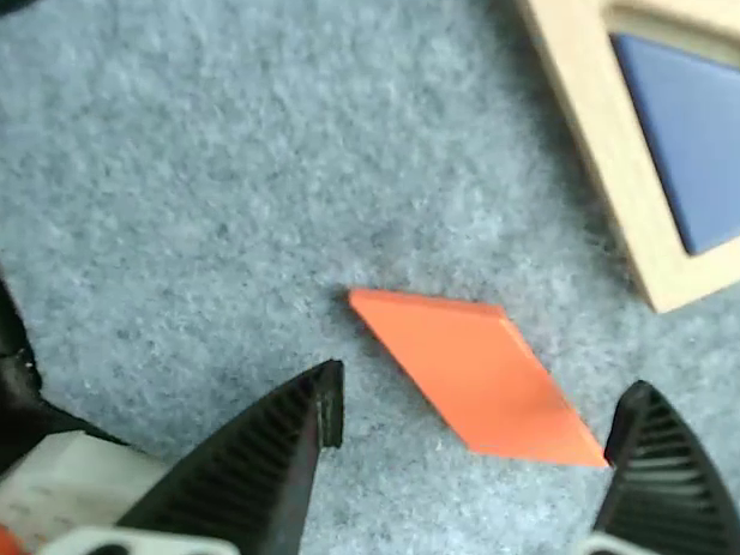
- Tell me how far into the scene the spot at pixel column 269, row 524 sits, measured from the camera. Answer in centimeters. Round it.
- 8 centimeters
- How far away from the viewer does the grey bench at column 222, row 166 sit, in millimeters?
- 110 millimeters
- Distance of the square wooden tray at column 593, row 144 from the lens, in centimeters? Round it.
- 10 centimeters
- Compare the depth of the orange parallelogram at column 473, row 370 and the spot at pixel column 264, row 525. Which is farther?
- the orange parallelogram at column 473, row 370
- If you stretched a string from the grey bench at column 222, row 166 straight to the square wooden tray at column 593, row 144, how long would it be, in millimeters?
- 73 millimeters
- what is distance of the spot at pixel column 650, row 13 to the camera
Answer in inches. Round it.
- 4 inches
